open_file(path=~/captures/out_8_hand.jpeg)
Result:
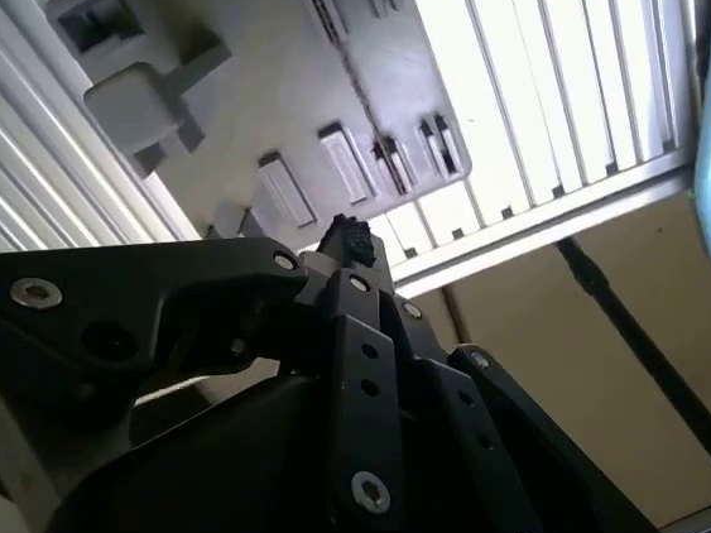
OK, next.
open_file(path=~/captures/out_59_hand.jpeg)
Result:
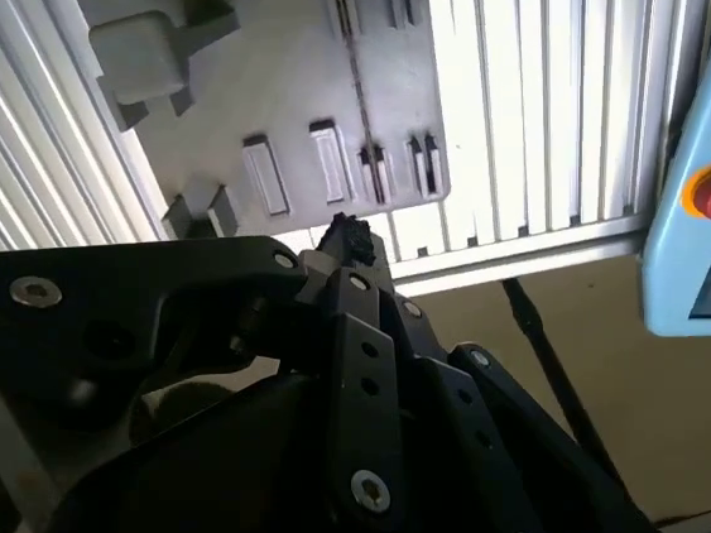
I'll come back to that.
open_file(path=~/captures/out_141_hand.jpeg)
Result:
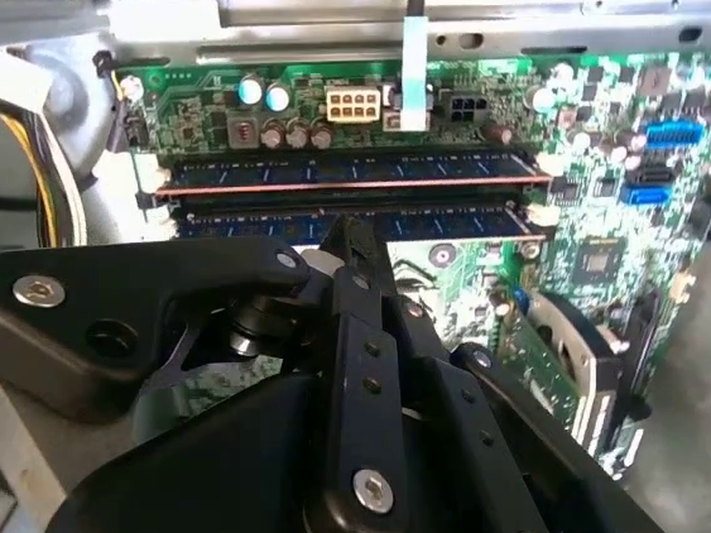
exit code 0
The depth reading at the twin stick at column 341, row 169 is 177 millimetres.
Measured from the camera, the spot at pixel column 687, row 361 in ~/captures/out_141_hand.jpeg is 247 millimetres away.
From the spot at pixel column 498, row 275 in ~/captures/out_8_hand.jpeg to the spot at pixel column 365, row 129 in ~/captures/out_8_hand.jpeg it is 1074 millimetres.
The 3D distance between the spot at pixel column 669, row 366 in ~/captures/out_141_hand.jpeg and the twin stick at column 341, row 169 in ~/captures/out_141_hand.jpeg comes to 203 millimetres.
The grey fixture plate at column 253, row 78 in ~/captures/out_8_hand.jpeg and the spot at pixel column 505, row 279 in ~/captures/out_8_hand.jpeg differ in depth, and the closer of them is the grey fixture plate at column 253, row 78 in ~/captures/out_8_hand.jpeg.
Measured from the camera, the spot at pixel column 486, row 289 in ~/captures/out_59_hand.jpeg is 1369 millimetres away.
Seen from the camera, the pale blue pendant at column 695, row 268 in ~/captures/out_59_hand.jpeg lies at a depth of 364 millimetres.
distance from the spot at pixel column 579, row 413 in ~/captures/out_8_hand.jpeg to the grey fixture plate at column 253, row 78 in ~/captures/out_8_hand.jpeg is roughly 1614 millimetres
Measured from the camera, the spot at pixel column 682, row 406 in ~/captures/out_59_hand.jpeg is 1558 millimetres away.
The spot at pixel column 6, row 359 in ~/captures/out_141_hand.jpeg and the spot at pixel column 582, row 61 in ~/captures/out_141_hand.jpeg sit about 200 millimetres from each other.
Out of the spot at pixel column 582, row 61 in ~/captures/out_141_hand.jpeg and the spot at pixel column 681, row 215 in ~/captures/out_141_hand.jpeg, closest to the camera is the spot at pixel column 582, row 61 in ~/captures/out_141_hand.jpeg.
